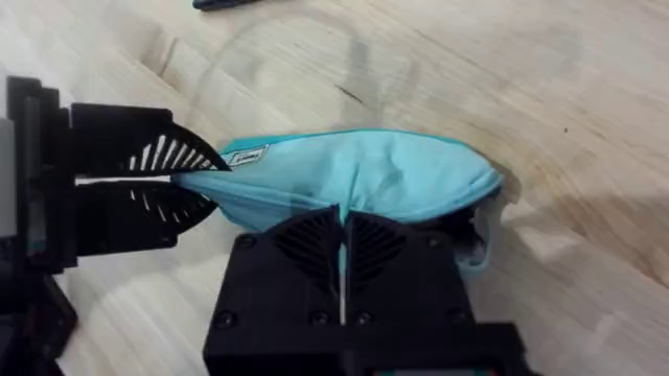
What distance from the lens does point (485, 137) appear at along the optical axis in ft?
0.857

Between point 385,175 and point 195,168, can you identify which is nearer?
point 385,175

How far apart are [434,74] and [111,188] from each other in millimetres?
227

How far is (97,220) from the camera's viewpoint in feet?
0.720

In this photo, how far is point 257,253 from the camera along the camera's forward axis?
0.486ft

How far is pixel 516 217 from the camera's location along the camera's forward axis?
0.250m

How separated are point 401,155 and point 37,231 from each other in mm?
196

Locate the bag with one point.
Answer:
(366, 168)

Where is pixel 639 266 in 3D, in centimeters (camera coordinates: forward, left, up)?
(22.0, -17.3, -4.9)

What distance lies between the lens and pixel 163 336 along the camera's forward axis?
38.4 centimetres

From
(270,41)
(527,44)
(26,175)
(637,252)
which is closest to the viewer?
(26,175)

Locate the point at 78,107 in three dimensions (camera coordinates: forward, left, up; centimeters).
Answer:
(21.6, 14.7, 4.3)

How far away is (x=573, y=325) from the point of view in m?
0.232

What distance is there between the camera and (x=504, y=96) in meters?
0.258

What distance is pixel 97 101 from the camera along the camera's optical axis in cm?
45.4

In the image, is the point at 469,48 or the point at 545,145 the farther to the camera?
the point at 469,48

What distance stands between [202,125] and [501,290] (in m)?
0.301

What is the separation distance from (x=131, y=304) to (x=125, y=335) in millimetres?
35
